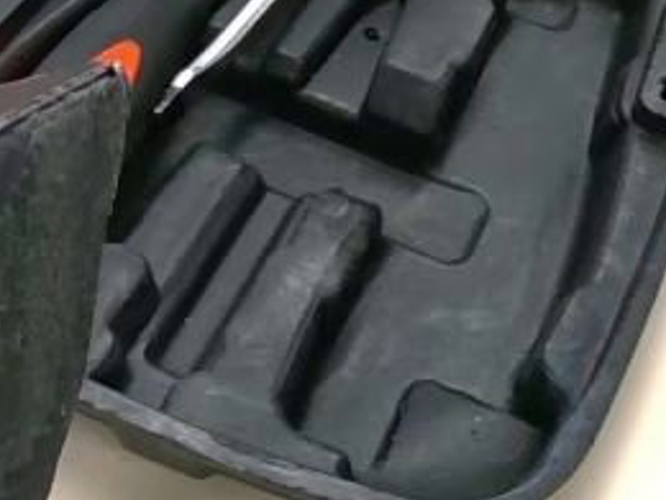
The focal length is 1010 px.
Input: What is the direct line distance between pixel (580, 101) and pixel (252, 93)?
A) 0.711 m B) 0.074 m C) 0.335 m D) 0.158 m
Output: B) 0.074 m
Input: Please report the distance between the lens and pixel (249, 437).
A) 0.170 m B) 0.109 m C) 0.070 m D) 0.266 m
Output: A) 0.170 m
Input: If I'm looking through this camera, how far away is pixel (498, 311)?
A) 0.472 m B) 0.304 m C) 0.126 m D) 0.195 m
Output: D) 0.195 m
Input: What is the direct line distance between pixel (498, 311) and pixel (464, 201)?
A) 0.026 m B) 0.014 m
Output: A) 0.026 m
